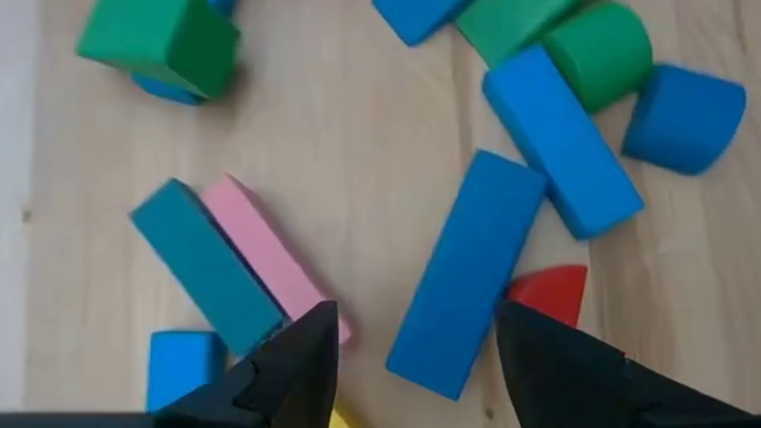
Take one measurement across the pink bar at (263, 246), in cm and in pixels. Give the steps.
True span ≈ 1.4 cm
Endpoints: (247, 259), (277, 236)
Span in pixels = √((277 − 247)² + (259 − 236)²) = 38 px
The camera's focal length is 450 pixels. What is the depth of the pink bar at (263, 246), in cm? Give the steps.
Distance = focal length × true span ÷ span in pixels = 450 × 1.4 ÷ 38 = 16.6 cm
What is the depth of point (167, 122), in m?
0.192
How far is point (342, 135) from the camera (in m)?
0.187
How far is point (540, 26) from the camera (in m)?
0.176
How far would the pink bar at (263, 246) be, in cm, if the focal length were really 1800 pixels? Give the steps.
Distance = focal length × true span ÷ span in pixels = 1800 × 1.4 ÷ 38 = 66.3 cm
